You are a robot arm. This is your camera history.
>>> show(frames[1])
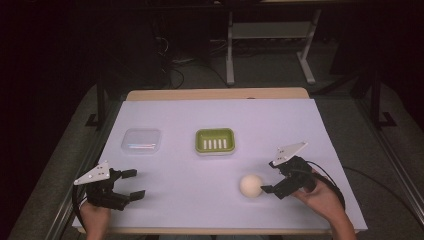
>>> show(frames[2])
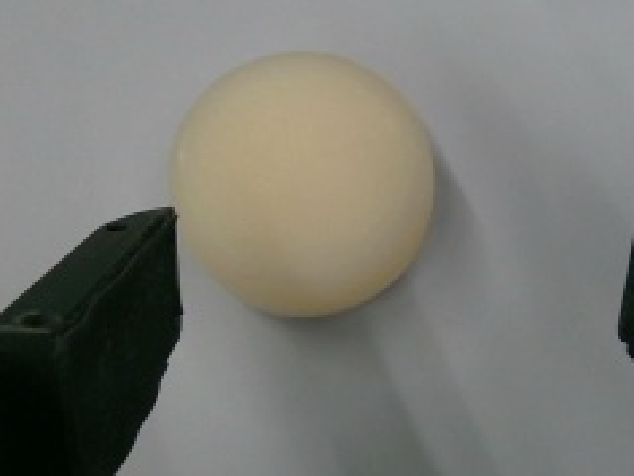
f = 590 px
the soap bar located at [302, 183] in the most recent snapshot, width 61 mm.
